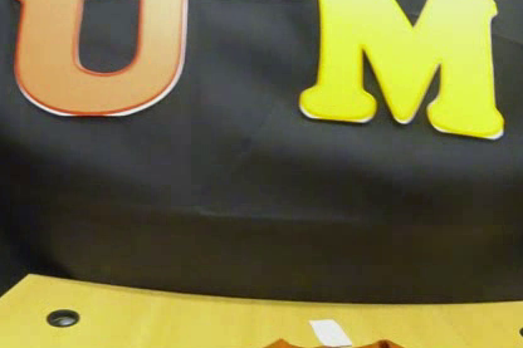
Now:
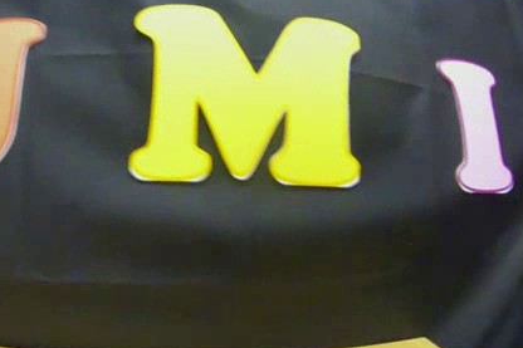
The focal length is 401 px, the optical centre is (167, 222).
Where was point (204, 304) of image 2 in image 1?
[360, 249]
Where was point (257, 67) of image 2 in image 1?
[412, 21]
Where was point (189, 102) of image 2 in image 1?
[354, 47]
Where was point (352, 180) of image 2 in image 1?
[498, 132]
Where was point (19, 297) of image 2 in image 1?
[176, 234]
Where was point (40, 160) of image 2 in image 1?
[208, 95]
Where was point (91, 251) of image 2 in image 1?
[257, 188]
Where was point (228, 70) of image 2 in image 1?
[387, 21]
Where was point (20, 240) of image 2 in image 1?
[185, 175]
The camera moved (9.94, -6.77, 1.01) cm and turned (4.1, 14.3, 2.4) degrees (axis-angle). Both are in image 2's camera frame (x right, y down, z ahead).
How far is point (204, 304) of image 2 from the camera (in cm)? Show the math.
In image 1: (360, 249)
Lens distortion: too large to triangulate
Estimated depth ≈ 64.4 cm
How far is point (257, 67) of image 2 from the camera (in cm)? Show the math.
In image 1: (412, 21)
Lens distortion: too large to triangulate
Estimated depth ≈ 57.1 cm
